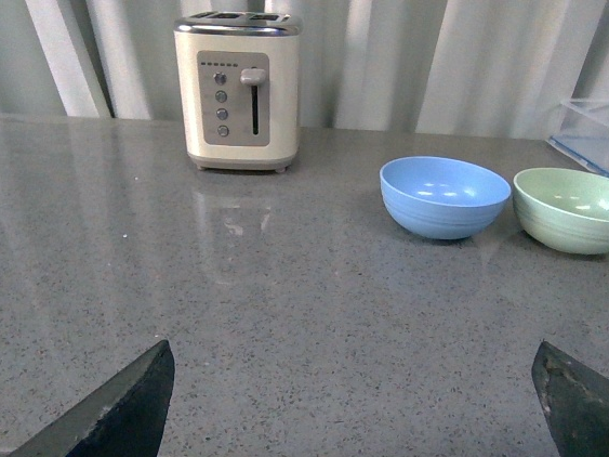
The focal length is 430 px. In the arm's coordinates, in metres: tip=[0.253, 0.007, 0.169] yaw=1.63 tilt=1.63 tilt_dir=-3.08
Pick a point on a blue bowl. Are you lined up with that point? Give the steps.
Blue bowl: pixel (472, 194)
Where the gripper would land if lowered vertically: below the image
Offset right in the image ≈ 0.178 m
Offset up in the image ≈ 0.387 m
Image right, in the arm's axes = (cos(yaw), sin(yaw)) = (cos(1.63), sin(1.63)) = (-0.059, 0.998)
Image up, in the arm's axes = (-sin(yaw), cos(yaw)) = (-0.998, -0.059)
Move = offset right × image right + offset up × image up = 0.178 × (-0.059, 0.998) + 0.387 × (-0.998, -0.059) = (-0.397, 0.155) m
Target = tip + move = (0.253, 0.007) + (-0.397, 0.155) = (-0.144, 0.162) m
Distance to move = √((-0.397)² + 0.155²) = 0.426 m
Lined up (within 0.02 m)? 0.426 ≥ 0.02, so no
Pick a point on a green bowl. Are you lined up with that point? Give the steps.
Green bowl: pixel (577, 227)
Where the gripper would land if lowered vertically: below the image
Offset right in the image ≈ 0.238 m
Offset up in the image ≈ 0.281 m
Image right, in the arm's axes = (cos(yaw), sin(yaw)) = (cos(1.63), sin(1.63)) = (-0.059, 0.998)
Image up, in the arm's axes = (-sin(yaw), cos(yaw)) = (-0.998, -0.059)
Move = offset right × image right + offset up × image up = 0.238 × (-0.059, 0.998) + 0.281 × (-0.998, -0.059) = (-0.294, 0.221) m
Target = tip + move = (0.253, 0.007) + (-0.294, 0.221) = (-0.041, 0.228) m
Distance to move = √((-0.294)² + 0.221²) = 0.368 m
Lined up (within 0.02 m)? 0.368 ≥ 0.02, so no
